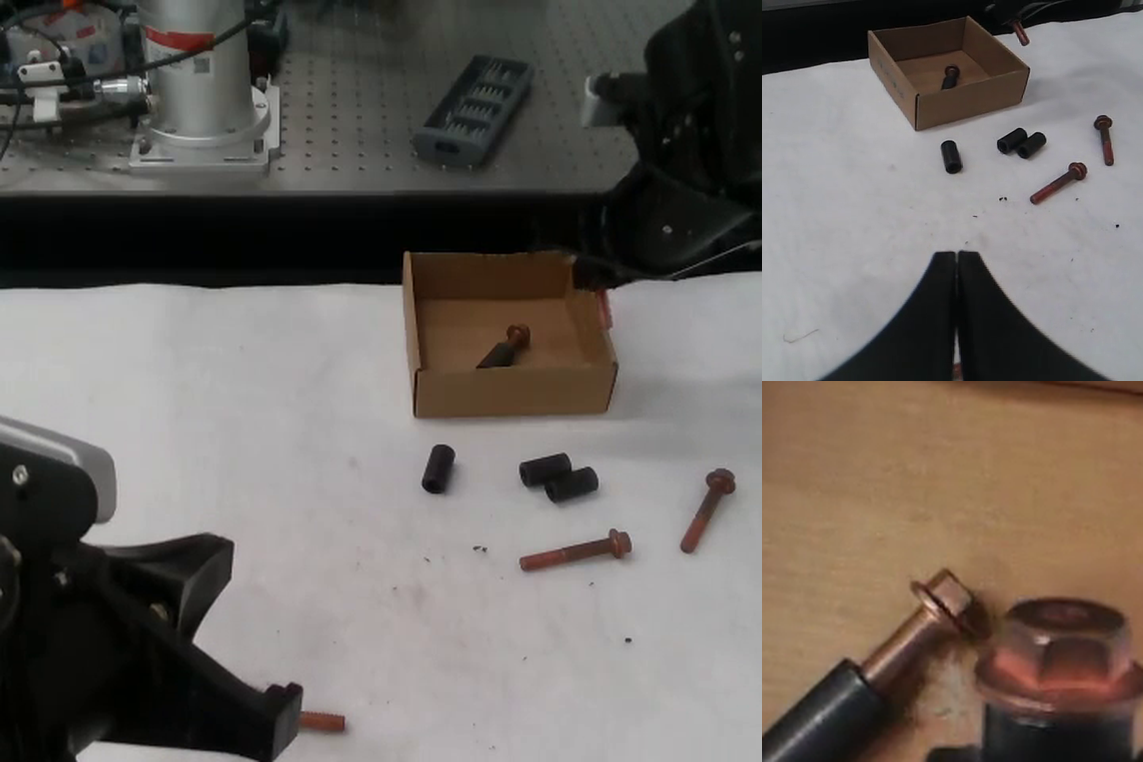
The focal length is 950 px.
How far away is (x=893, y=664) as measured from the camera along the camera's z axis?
0.22 meters

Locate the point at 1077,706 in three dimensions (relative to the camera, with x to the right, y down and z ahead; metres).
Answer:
(0.013, 0.015, 0.103)

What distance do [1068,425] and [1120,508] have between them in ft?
0.09

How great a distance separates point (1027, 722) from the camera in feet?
0.34

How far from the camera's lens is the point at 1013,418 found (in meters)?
0.24

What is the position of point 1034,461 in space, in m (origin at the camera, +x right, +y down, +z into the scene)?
(0.021, -0.027, 0.240)

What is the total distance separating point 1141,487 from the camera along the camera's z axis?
0.766 feet

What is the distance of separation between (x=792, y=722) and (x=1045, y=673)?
0.410 feet

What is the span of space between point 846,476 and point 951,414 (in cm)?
3.1

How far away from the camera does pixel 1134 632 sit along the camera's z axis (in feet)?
0.73

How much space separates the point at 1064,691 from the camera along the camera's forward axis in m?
0.10

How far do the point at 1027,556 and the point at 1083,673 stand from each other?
0.13m

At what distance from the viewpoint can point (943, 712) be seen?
22.8 cm

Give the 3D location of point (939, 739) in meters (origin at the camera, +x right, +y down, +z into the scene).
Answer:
(-0.003, 0.039, 0.227)

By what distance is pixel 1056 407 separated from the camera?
0.24m

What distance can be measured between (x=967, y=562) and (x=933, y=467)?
0.03m

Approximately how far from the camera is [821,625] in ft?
0.79

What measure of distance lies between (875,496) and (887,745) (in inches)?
2.44
